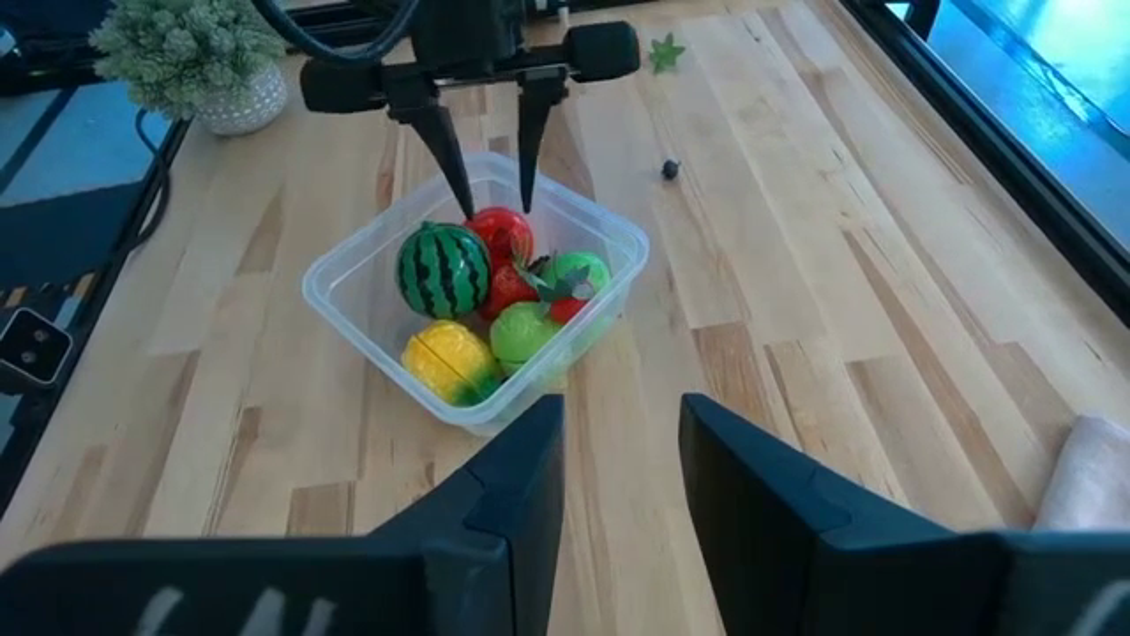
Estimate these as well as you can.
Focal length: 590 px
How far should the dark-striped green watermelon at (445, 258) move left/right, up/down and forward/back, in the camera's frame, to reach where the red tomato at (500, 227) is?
right 3 cm / up 2 cm / forward 3 cm
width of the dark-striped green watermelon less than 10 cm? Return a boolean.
true
